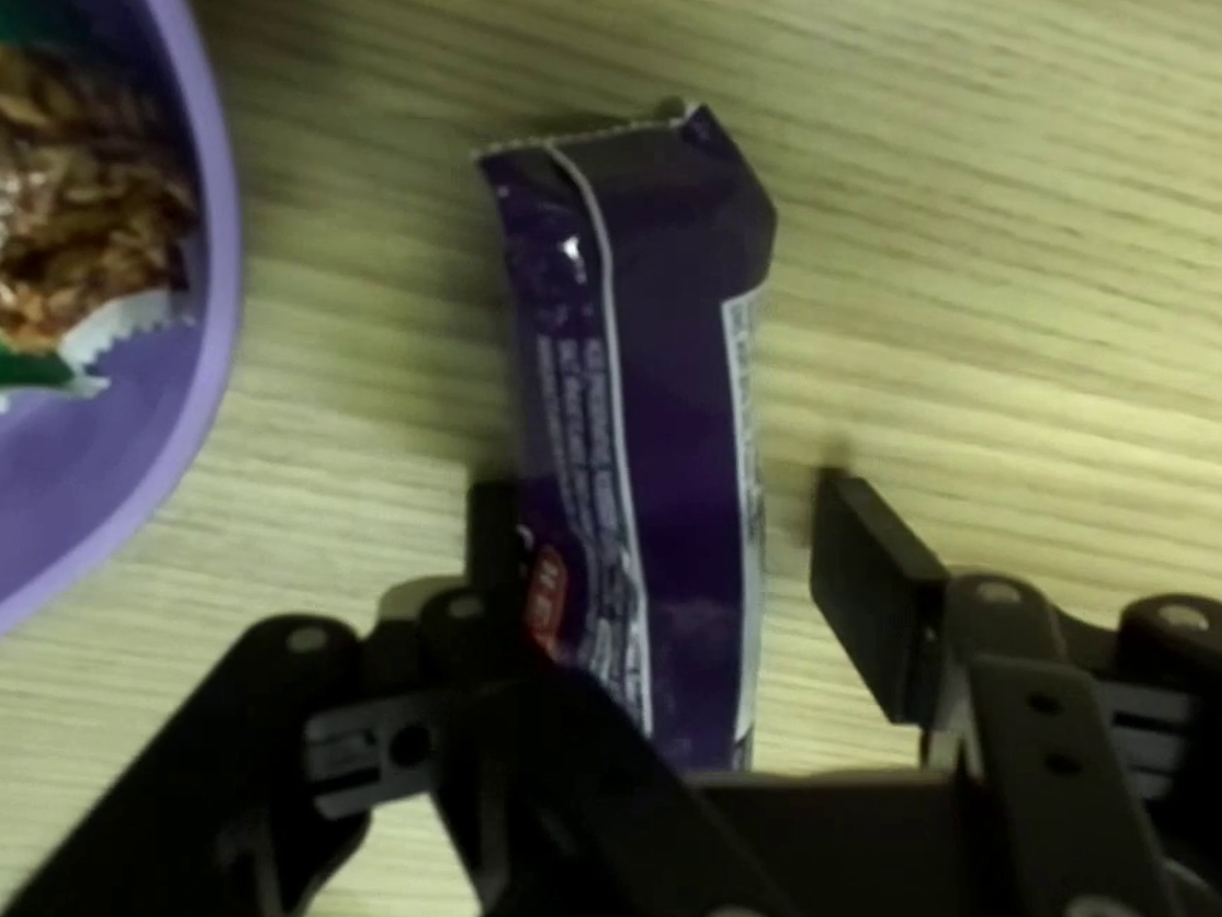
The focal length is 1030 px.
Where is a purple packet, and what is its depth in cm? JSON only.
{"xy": [633, 202], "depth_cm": 12.0}
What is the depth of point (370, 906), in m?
0.21
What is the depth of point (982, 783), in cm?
8.5
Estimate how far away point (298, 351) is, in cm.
15.3
